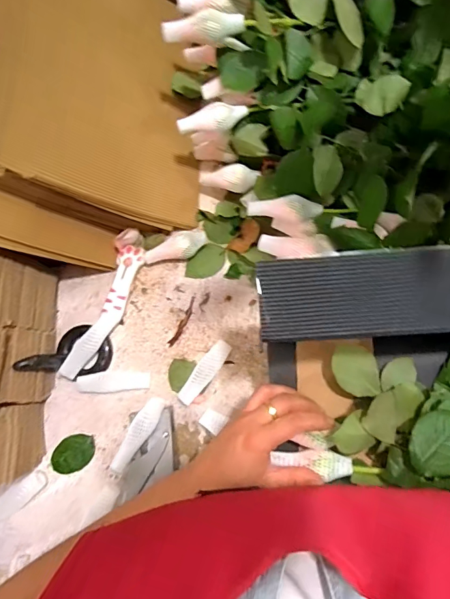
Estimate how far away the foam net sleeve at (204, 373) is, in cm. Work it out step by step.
Edges: (227, 343), (181, 402)
True span across the view ≈ 9.5 cm
Apparent span = √((227 - 181)² + (402 - 343)²) = 75 px
Focal length ≈ 400 px
Distance from the camera = focal length × true span / apparent span = 400 × 9.5 / 75 = 50.7 cm
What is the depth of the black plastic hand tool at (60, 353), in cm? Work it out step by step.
Edges: (14, 363), (111, 362)
True span across the view ≈ 11.6 cm
Apparent span = √((111 - 14)² + (363 - 362)²) = 97 px
Distance from the camera = focal length × true span / apparent span = 400 × 11.6 / 97 = 47.8 cm
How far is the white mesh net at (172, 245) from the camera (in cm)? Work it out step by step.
Edges: (146, 251), (206, 243)
True span across the view ≈ 8.0 cm
Apparent span = √((206 - 146)² + (251 - 243)²) = 61 px
Distance from the camera = focal length × true span / apparent span = 400 × 8.0 / 61 = 52.5 cm
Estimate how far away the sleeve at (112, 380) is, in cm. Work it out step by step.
Edges: (74, 382), (150, 382)
True span across the view ≈ 9.5 cm
Apparent span = 150 - 74 = 76 px
Distance from the camera = focal length × true span / apparent span = 400 × 9.5 / 76 = 50.0 cm
